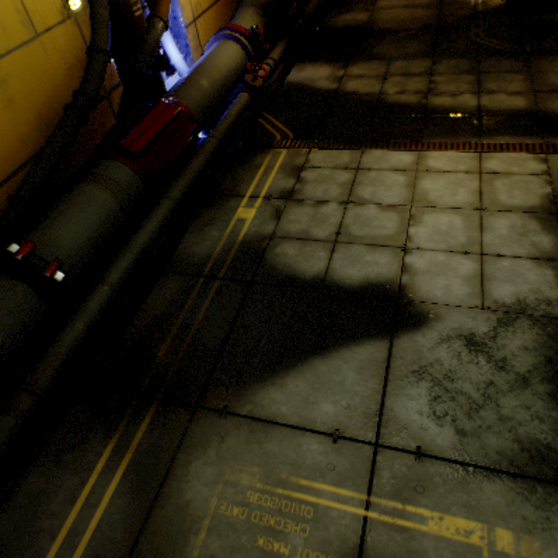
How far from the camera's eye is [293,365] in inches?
156

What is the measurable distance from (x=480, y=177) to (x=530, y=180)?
55 cm

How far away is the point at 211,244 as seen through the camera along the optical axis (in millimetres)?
5306

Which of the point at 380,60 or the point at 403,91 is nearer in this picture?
the point at 403,91

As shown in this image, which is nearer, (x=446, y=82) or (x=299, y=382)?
(x=299, y=382)

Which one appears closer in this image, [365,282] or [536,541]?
[536,541]

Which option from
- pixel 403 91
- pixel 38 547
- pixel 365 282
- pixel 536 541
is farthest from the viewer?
pixel 403 91

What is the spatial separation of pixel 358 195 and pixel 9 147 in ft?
13.7

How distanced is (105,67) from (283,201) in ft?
10.2

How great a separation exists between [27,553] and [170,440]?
121 cm

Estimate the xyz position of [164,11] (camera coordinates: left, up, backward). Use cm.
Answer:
(170, 395, -671)

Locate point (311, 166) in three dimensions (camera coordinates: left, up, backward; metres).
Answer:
(-0.45, 1.55, -6.24)

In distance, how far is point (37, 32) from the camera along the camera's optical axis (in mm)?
5400

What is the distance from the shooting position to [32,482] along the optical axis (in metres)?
3.47

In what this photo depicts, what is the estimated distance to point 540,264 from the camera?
4.43 meters

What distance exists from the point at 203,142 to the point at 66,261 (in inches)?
113

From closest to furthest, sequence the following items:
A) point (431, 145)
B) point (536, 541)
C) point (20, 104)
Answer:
1. point (536, 541)
2. point (20, 104)
3. point (431, 145)

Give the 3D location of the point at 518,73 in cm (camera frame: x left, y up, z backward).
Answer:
(-383, 329, -737)

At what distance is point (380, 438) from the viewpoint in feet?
11.1

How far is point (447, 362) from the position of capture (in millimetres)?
3781

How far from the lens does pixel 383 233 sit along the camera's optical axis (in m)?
5.05

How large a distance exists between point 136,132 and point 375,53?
5327mm

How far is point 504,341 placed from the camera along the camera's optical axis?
3859 mm
